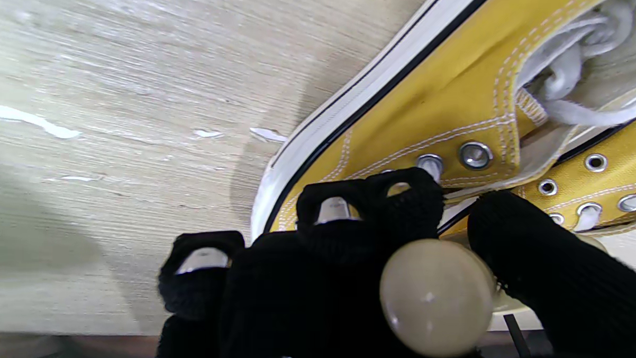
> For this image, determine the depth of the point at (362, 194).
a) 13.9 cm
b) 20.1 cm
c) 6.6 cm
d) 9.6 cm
d)
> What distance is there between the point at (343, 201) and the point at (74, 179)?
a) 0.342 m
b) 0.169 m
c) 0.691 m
b)
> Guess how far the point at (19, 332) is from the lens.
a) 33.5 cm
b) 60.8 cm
a)
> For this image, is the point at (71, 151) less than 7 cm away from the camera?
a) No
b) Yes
a)
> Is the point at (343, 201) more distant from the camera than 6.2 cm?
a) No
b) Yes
b)
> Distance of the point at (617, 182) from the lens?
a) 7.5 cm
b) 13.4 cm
b)
